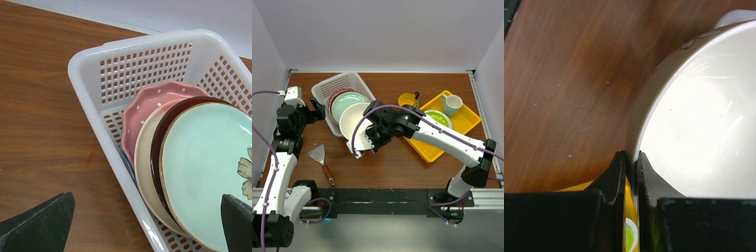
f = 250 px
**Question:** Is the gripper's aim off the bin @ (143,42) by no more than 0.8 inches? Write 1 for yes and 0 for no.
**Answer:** 0

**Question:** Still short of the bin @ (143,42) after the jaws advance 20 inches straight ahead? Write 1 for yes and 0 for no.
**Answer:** 0

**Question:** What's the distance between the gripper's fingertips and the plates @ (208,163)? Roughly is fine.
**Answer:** 8 inches

